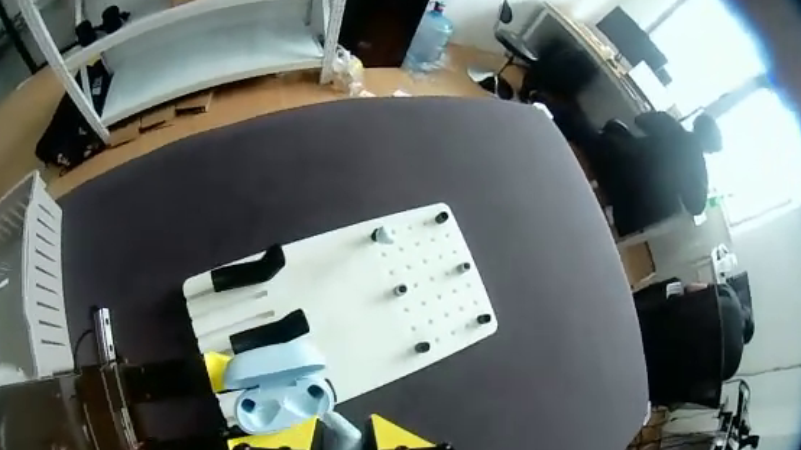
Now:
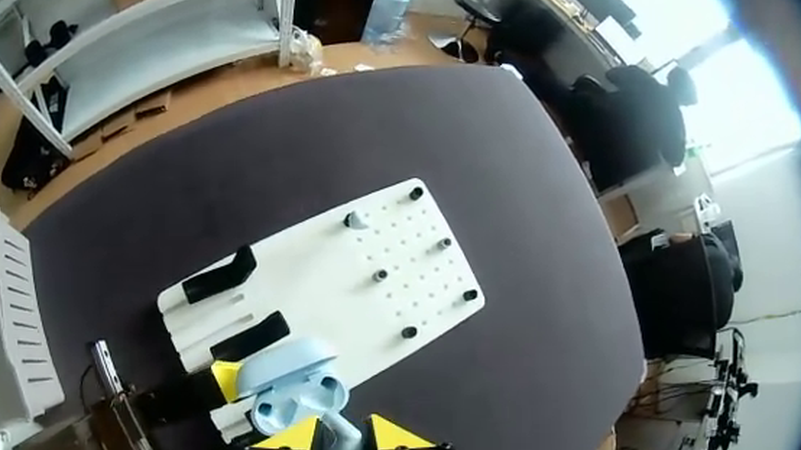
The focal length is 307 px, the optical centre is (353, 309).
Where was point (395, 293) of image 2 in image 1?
[412, 308]
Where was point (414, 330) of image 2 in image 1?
[427, 346]
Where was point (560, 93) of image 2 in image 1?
[589, 136]
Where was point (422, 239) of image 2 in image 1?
[443, 261]
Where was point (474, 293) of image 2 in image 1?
[488, 317]
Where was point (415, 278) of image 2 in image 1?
[433, 297]
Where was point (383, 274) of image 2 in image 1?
[403, 289]
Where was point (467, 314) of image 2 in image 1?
[479, 337]
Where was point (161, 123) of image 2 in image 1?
[199, 123]
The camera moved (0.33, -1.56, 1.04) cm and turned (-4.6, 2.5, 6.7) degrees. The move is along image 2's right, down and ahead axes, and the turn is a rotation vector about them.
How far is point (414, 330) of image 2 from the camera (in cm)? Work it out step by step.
Match in image 1: (427, 346)
Lens distortion: small
Corrected for the turn = (427, 346) rotated by (4.6, -2.5, -6.7) degrees = (415, 313)
Disparity in y = 313 - 330 = -17 px
Pixels from centre = 313 - 309 = 4 px
Depth = (focal length * move down - pixels from centre * move ahead) / disparity = (307 * (-1.56) - 4 * 1.04) / (-17) = (-478.92 - 4.16) / (-17) = -483.08 / (-17) = 28.4 cm
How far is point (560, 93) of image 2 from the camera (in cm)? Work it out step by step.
Match in image 1: (589, 136)
Lens distortion: too large to triangulate
Depth by eye ≈ 117.5 cm
